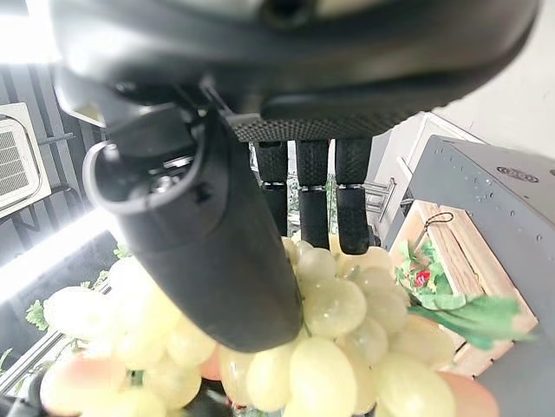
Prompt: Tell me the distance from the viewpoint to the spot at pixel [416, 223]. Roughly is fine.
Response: approx. 73 cm

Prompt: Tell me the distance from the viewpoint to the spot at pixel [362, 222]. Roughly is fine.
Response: approx. 14 cm

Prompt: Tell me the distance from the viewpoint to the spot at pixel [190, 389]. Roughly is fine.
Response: approx. 9 cm

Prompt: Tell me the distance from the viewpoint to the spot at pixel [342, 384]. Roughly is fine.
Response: approx. 7 cm

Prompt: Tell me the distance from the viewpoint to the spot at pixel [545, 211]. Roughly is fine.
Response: approx. 48 cm

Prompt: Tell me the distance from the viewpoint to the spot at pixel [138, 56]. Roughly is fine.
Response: approx. 4 cm

